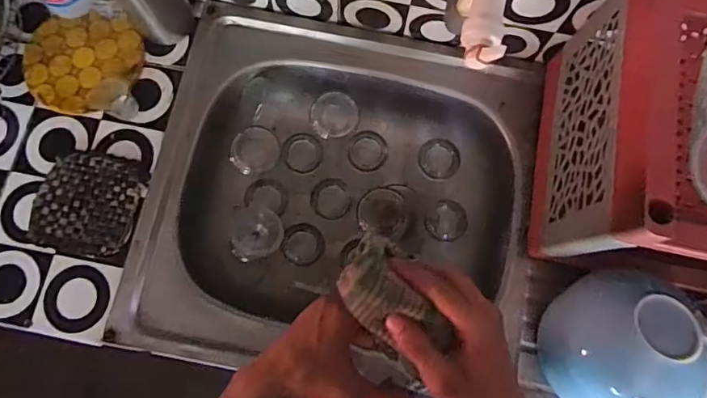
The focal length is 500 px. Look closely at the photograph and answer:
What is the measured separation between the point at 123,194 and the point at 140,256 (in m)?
0.091

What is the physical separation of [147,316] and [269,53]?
1.340 feet

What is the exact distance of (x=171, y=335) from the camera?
665 mm

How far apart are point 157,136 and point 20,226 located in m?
0.214

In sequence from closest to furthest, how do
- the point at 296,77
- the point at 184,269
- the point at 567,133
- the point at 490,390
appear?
the point at 490,390
the point at 567,133
the point at 184,269
the point at 296,77

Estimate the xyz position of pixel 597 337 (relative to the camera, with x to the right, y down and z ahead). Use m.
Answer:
(0.285, 0.161, 0.600)

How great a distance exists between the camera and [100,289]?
2.226ft

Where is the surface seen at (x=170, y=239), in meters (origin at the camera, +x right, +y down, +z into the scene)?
(-0.250, 0.054, 0.692)

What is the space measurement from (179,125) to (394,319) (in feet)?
1.554

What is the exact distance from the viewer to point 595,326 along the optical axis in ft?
1.985

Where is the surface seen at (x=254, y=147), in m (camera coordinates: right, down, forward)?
(-0.145, -0.076, 0.733)

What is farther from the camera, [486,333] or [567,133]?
[567,133]

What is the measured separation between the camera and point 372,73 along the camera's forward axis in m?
0.798

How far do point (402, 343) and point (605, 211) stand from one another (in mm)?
254

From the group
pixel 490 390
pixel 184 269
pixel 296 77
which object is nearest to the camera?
pixel 490 390

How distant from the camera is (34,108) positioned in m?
0.721

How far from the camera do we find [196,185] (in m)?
0.728

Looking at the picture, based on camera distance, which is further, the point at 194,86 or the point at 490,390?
the point at 194,86

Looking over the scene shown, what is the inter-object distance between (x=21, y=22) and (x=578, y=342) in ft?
2.897

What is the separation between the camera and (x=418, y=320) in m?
0.384

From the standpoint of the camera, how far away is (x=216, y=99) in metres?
0.733

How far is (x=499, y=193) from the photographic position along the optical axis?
2.606 ft
